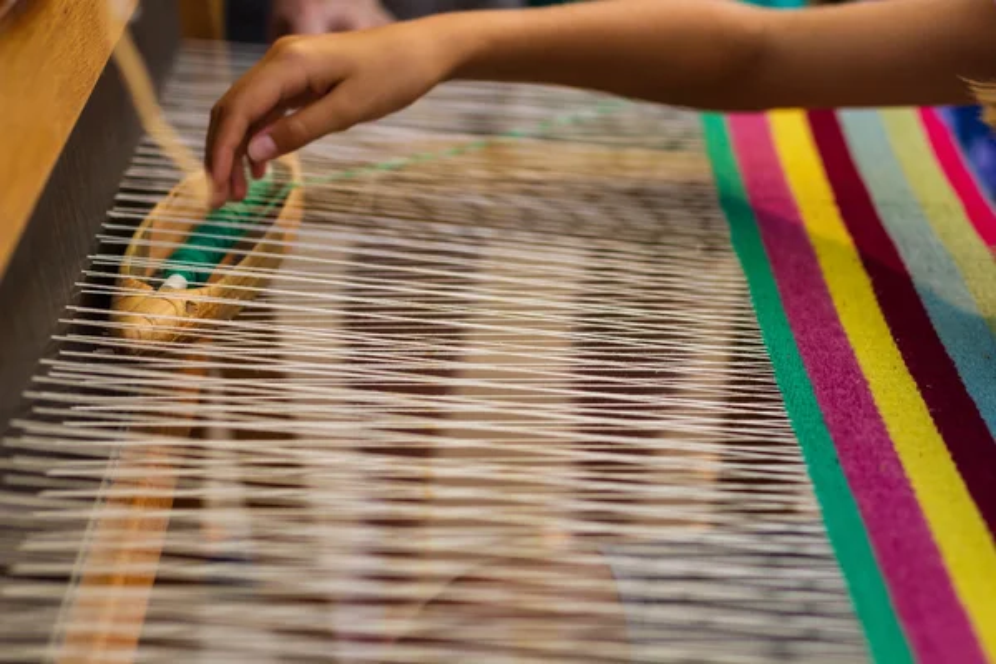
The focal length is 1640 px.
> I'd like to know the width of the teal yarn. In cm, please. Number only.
2.1
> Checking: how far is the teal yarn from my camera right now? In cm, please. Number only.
91.2
